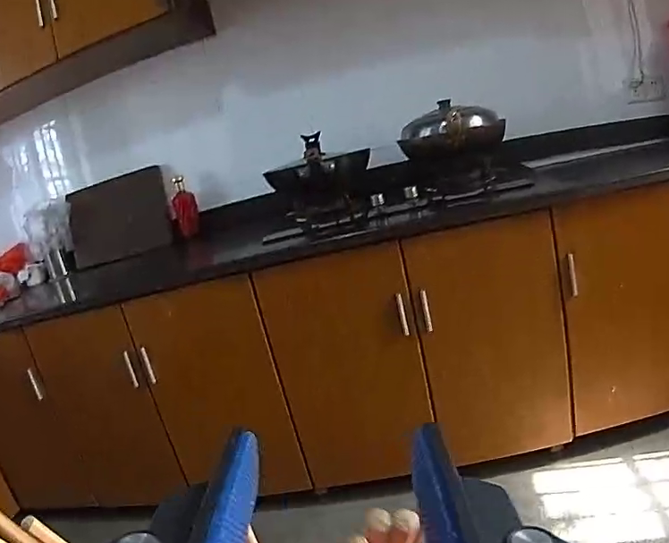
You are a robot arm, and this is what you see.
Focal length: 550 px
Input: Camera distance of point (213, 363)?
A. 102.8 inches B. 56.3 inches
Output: B. 56.3 inches
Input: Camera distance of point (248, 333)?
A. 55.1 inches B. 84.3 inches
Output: A. 55.1 inches
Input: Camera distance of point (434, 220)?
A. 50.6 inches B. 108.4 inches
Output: A. 50.6 inches
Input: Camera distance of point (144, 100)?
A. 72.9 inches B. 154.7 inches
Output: A. 72.9 inches
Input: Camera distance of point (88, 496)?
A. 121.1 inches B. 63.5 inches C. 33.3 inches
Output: B. 63.5 inches
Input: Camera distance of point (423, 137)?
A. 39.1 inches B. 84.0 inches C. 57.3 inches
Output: C. 57.3 inches
